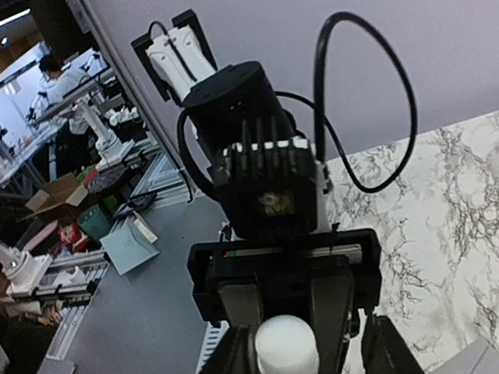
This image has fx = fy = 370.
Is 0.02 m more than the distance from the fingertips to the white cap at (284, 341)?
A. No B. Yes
B. Yes
